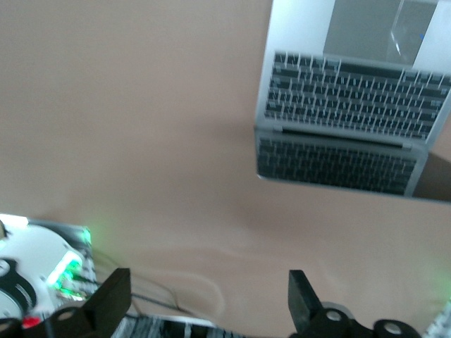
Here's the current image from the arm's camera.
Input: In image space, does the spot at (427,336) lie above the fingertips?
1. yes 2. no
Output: 2. no
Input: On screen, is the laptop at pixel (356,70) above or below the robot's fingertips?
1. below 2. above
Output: 2. above
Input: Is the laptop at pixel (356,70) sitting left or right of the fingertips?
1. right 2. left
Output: 1. right
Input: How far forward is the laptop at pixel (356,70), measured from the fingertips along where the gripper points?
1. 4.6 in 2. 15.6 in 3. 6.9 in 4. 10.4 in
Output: 4. 10.4 in
